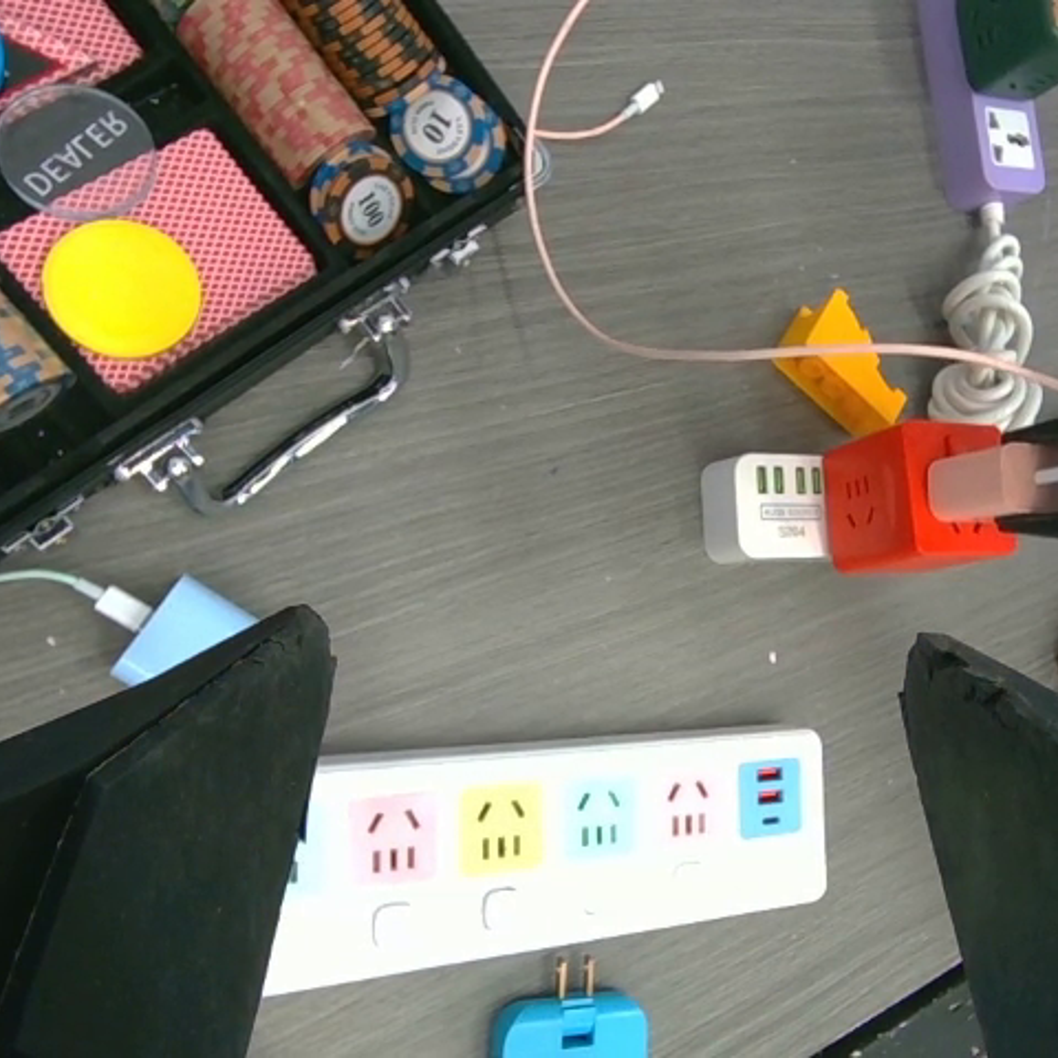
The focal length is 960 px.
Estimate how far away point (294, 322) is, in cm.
34.9
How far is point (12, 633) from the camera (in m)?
0.33
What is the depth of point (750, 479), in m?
0.44
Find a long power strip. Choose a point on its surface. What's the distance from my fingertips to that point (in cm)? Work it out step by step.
Where the fingertips would meet: pixel (618, 649), depth ≈ 14.9 cm
Long power strip: pixel (543, 849), depth ≈ 37.9 cm
Forward = object depth − fingertip depth = 37.9 − 14.9 = 23.0 cm
Right of the fingertips ≈ -3.5 cm
Down from the fingertips ≈ 10.8 cm
Distance = √(forward² + right² + down²) = √(23.0² + (-3.5)² + 10.8²) = 25.6 cm
